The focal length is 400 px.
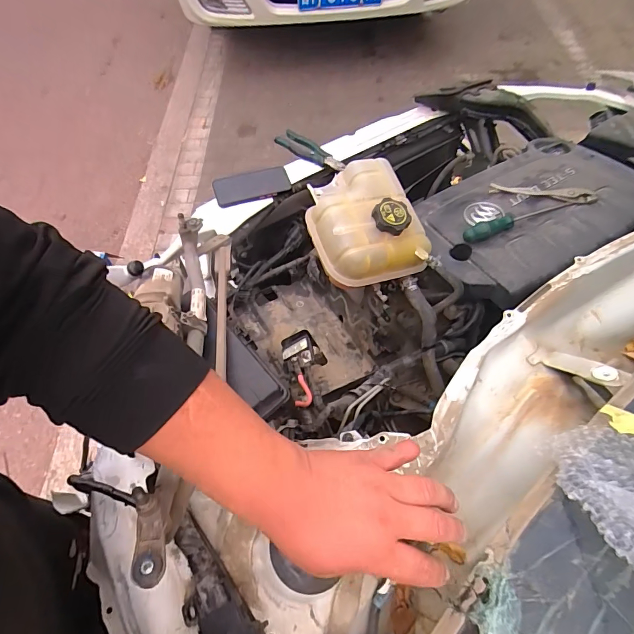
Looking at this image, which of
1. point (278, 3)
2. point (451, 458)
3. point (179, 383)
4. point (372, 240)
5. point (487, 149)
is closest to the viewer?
point (179, 383)

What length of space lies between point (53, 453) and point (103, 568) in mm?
1039

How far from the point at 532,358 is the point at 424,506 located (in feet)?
1.06

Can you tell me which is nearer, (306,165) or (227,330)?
(227,330)

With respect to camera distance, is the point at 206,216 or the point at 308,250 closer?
the point at 206,216

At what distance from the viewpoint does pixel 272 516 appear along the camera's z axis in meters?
0.31

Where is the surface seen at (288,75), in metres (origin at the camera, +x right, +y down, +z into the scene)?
(-0.167, -1.404, 2.327)

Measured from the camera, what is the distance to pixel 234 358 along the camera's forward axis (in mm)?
554

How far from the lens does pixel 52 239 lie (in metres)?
0.28

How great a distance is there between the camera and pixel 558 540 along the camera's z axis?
0.36m

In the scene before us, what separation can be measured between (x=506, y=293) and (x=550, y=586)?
447 millimetres

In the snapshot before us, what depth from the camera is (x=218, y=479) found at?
30.5cm

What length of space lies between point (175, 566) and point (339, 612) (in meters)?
0.18

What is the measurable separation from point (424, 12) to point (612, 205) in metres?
2.10

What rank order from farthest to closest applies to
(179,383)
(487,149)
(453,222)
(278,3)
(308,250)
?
(278,3) → (487,149) → (308,250) → (453,222) → (179,383)

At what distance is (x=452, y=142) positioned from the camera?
1182 millimetres

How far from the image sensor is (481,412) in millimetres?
537

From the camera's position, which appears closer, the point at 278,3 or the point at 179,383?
the point at 179,383

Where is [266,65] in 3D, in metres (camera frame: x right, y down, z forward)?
(-0.286, -1.438, 2.291)

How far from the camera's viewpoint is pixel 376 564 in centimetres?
31.2

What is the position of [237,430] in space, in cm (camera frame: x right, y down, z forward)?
(-6.2, 8.9, 31.2)

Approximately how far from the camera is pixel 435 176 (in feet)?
3.93

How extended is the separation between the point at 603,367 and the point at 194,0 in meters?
2.38
